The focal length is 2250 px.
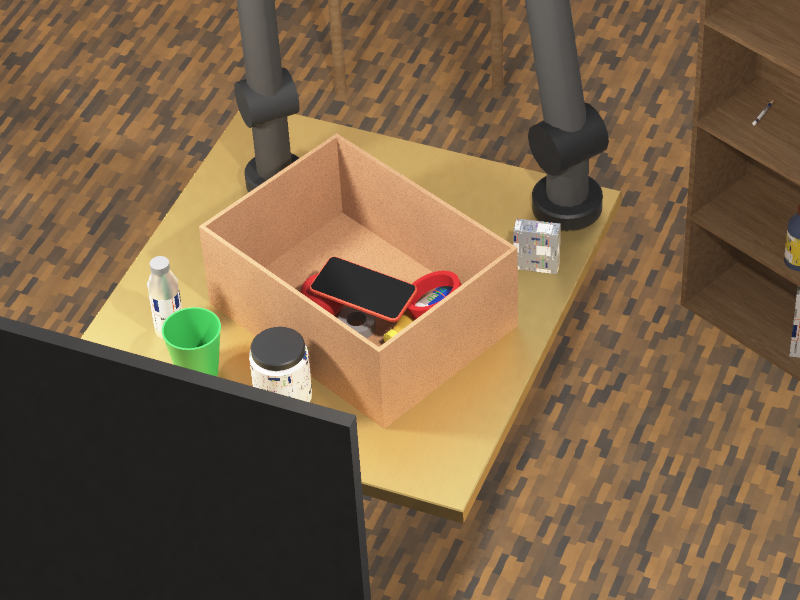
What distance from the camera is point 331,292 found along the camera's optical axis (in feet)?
11.562

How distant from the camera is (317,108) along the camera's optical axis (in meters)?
5.427

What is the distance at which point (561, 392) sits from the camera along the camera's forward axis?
4.740 metres

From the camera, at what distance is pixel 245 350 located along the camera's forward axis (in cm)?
355.8

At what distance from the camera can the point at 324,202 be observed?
12.198 feet

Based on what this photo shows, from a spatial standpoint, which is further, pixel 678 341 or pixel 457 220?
pixel 678 341

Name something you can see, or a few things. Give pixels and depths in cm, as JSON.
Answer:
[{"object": "bottle", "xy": [162, 292], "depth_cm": 350.8}, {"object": "box", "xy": [537, 245], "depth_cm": 361.3}]

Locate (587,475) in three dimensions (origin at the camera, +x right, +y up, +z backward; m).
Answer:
(0.381, -0.357, -4.576)

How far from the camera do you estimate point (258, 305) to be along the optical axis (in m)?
3.512

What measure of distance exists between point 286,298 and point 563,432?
53.56 inches

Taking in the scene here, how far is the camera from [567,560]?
14.513ft

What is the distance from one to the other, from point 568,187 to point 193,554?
1.031m

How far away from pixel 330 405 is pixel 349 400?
0.102 feet

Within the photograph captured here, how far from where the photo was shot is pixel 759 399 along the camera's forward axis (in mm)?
4703

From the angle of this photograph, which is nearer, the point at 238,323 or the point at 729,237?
the point at 238,323

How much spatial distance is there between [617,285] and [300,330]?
163.3 centimetres

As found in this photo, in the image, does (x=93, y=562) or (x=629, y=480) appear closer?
(x=93, y=562)

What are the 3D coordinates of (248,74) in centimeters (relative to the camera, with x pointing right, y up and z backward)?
(-24.5, 36.5, -364.0)
